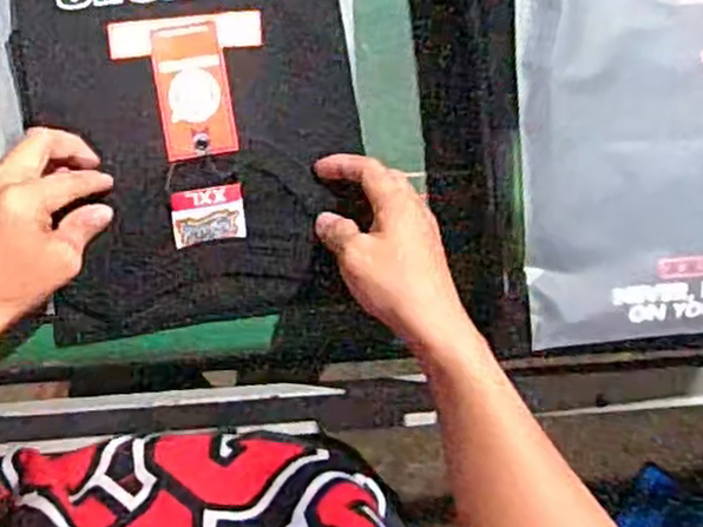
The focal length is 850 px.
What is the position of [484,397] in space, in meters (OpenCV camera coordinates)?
(0.076, 0.080, 0.513)

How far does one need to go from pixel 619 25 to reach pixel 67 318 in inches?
15.82

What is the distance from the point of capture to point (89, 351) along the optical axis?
1.883 ft

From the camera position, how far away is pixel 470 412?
0.513 metres

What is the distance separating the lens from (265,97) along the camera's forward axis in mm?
602

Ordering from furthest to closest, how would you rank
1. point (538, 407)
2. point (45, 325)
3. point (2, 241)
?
point (538, 407), point (45, 325), point (2, 241)

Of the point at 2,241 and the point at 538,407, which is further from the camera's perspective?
the point at 538,407

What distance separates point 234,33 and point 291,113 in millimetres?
68

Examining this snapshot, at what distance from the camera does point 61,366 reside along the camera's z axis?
567 mm

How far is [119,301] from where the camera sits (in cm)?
57.9

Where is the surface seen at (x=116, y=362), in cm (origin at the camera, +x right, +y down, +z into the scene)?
(-16.7, 7.0, 58.0)

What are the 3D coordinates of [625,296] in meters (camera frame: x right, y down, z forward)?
(0.171, 0.023, 0.579)

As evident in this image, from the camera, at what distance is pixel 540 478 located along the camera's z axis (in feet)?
1.625

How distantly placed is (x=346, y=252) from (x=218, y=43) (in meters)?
0.176

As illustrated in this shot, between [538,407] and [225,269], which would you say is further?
[538,407]

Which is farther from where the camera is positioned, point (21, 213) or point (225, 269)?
point (225, 269)

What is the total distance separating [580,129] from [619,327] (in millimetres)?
128

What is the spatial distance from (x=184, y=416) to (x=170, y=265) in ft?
0.352

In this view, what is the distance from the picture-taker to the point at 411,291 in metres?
0.538

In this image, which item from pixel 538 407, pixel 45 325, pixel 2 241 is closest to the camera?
pixel 2 241

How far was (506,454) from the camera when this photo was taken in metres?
0.501

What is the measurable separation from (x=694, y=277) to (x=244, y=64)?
32.4 centimetres

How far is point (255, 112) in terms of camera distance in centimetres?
59.9
